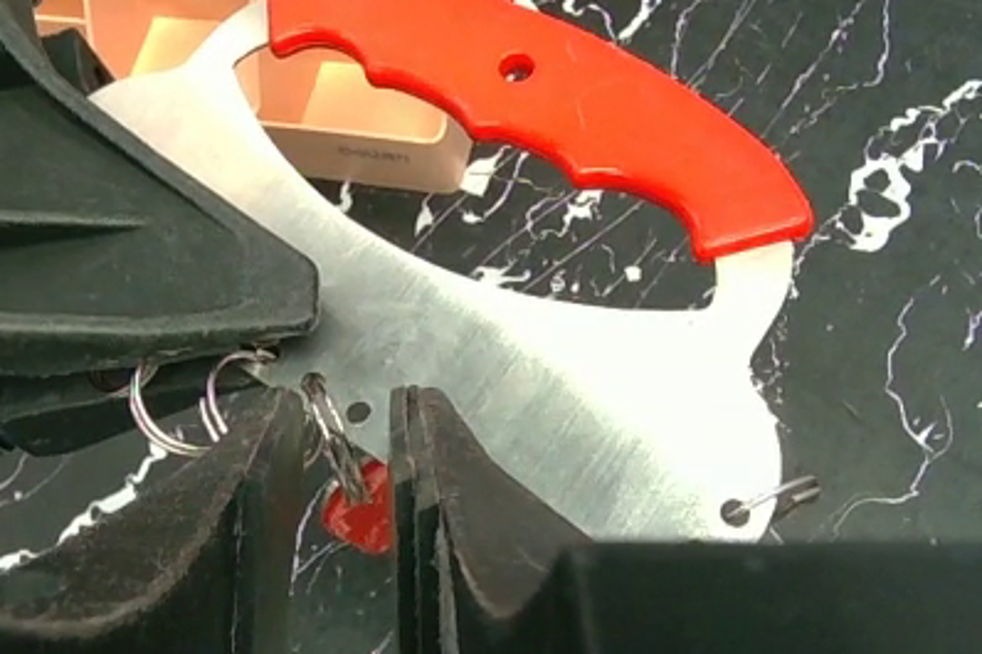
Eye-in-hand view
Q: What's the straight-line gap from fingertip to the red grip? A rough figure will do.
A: approx. 7 centimeters
